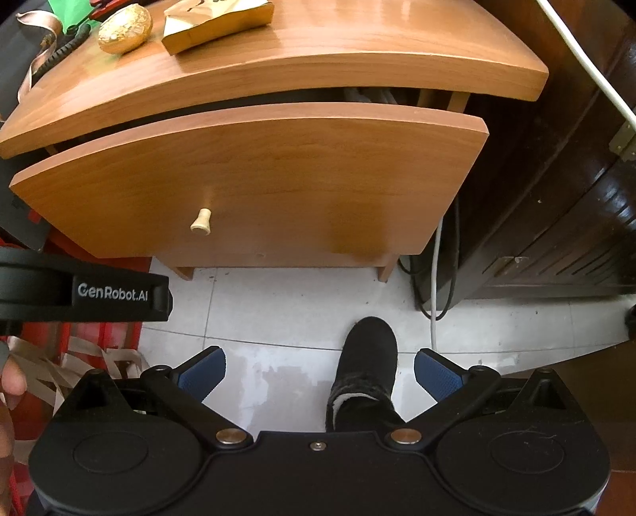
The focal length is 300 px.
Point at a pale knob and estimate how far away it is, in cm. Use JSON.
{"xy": [202, 224], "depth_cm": 19.7}
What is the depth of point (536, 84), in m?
0.12
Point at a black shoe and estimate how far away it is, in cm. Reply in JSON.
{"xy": [367, 366], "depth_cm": 43.5}
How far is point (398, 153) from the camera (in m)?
0.15
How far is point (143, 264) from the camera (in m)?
0.55
